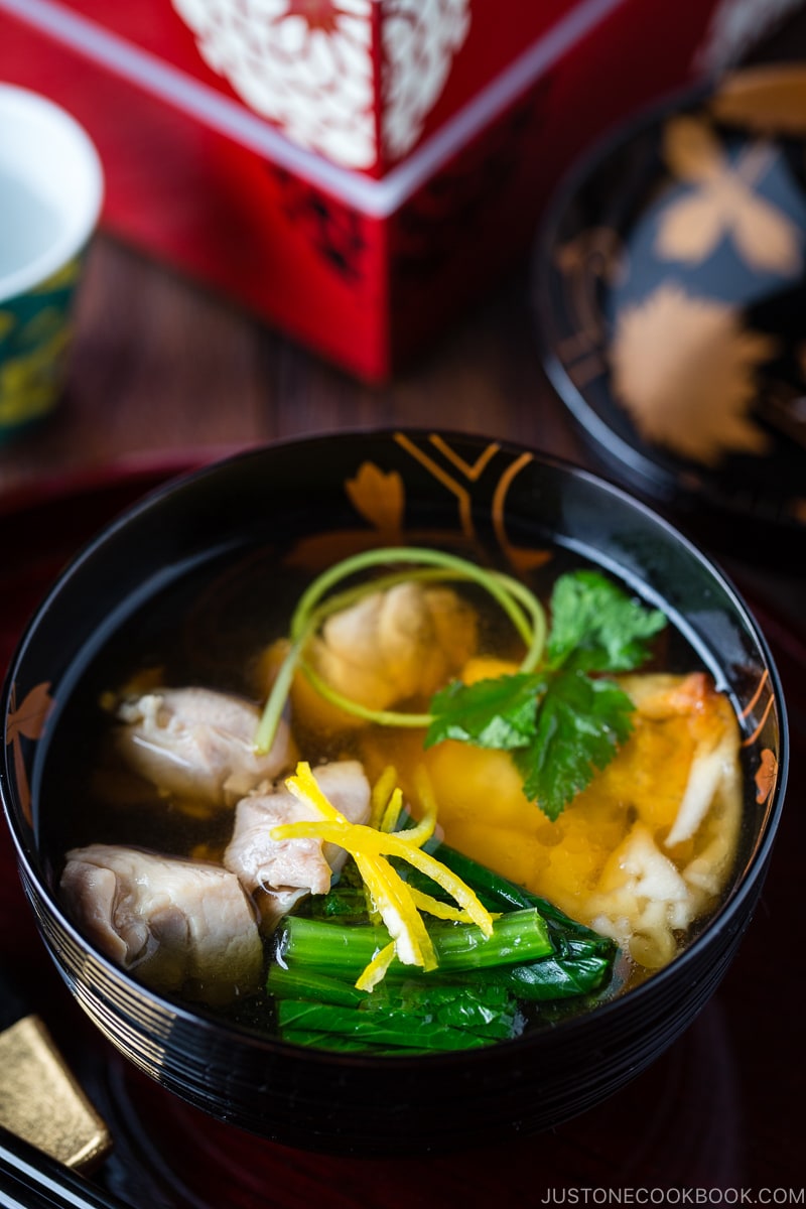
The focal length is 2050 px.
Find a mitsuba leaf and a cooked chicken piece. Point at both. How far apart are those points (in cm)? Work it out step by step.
Mitsuba leaf: pixel (573, 737), depth ≈ 31.4 cm
Cooked chicken piece: pixel (383, 652), depth ≈ 33.1 cm
Difference in the image plane ≈ 3.2 cm
Depth difference = 33.1 - 31.4 = 1.7 cm
Straight-line distance = √(difference in the image plane² + depth difference²) = √(3.2² + 1.7²) = 3.6 cm
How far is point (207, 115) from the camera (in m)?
0.414
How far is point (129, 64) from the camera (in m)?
0.420
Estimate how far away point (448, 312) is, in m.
0.452
